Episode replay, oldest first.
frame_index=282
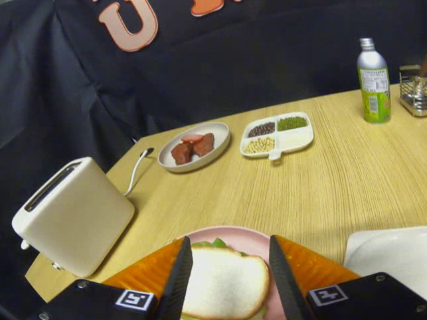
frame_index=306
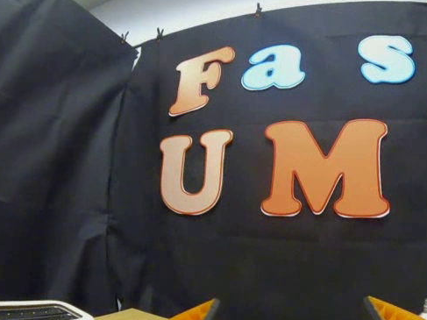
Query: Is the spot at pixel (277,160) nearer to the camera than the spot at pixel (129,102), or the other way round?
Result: spot at pixel (277,160)
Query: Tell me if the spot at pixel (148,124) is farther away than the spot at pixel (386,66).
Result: Yes
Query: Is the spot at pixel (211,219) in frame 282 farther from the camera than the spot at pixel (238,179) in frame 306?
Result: No
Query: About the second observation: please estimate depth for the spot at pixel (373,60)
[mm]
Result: 812
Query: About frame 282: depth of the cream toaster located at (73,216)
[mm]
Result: 290
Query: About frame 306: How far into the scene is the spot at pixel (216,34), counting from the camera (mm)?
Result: 1266
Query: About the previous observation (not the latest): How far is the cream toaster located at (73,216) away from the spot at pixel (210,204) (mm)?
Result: 238
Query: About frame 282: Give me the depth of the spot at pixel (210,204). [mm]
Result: 370
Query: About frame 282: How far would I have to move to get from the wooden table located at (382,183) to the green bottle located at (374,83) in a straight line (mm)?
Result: 211
